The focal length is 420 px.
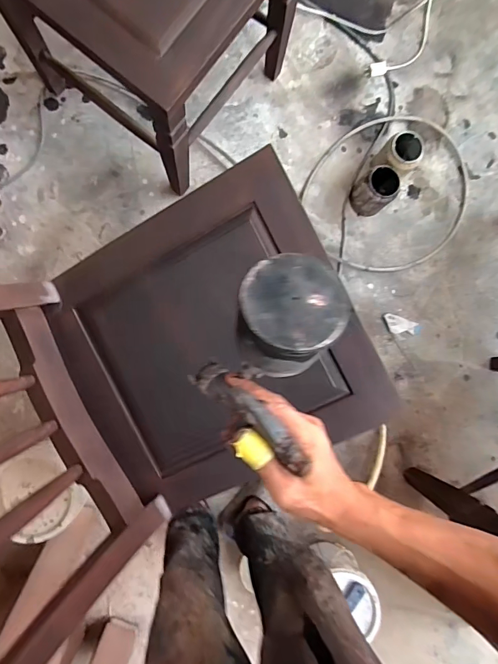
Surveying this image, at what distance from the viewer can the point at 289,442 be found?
34.5 centimetres

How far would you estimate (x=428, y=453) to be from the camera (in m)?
1.211

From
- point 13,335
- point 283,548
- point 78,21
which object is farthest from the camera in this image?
point 283,548

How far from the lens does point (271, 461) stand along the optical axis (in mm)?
361

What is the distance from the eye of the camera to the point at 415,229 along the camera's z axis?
125.7cm

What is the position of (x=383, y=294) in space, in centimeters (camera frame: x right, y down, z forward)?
(39.6, -11.2, 123.9)

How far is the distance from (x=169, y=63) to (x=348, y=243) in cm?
68.6

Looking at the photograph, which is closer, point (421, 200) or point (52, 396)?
point (52, 396)

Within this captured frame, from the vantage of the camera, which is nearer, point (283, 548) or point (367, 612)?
point (283, 548)

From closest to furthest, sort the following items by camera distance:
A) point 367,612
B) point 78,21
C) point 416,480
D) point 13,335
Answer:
point 13,335 → point 78,21 → point 367,612 → point 416,480

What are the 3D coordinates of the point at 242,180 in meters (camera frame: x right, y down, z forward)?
(-0.010, -0.233, 0.648)

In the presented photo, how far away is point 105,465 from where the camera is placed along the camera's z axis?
2.159 feet

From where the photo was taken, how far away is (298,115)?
122.4cm

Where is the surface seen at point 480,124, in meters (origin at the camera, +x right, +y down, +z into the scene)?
(0.717, -0.643, 1.303)

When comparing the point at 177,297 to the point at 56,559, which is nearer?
the point at 177,297

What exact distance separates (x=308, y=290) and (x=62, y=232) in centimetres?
104.4

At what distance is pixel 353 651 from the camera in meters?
0.564

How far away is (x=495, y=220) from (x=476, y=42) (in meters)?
0.561

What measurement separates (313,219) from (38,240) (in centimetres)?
76.5

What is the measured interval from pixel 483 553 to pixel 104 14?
37.05 inches

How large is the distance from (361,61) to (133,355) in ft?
3.706

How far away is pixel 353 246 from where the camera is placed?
1.222m

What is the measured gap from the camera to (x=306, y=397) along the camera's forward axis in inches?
27.15
